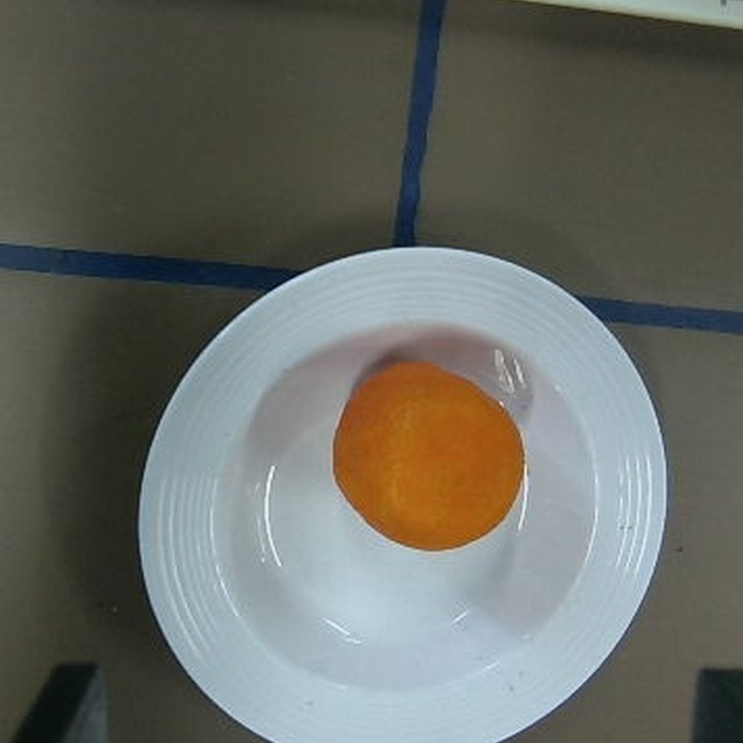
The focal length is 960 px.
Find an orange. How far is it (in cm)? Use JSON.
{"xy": [427, 448], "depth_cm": 35.1}
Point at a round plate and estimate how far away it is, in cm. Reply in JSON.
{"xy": [356, 648], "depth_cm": 42.4}
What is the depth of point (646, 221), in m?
0.423
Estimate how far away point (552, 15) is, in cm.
39.8
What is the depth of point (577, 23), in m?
0.401
